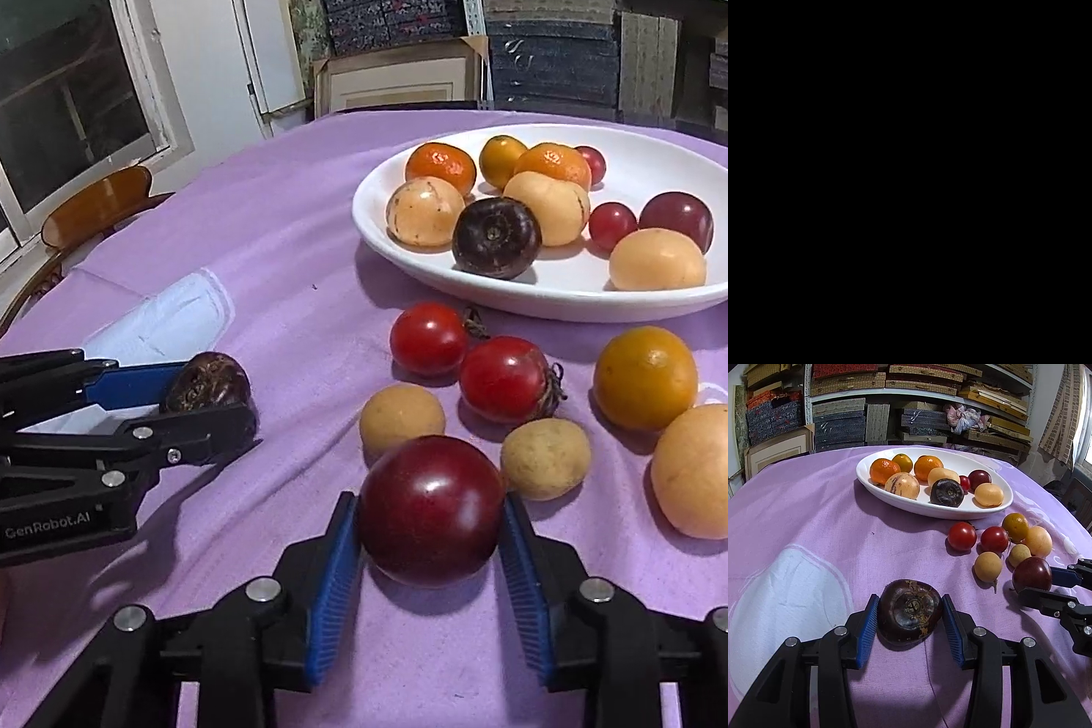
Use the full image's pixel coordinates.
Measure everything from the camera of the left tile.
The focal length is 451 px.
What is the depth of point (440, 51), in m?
1.08
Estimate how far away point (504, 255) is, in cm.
19.6
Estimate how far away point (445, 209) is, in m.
0.23
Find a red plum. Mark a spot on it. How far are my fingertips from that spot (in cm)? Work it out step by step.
Where the fingertips would meet: pixel (431, 518), depth ~ 12.9 cm
Red plum: pixel (431, 509), depth ~ 10.3 cm
Forward = object depth - fingertip depth = 10.3 - 12.9 = -2.6 cm
Right of the fingertips ~ 0.0 cm
Down from the fingertips ~ -1.0 cm
Distance = sqrt(forward**2 + right**2 + down**2) = sqrt((-2.6)**2 + 0.0**2 + (-1.0)**2) = 2.8 cm
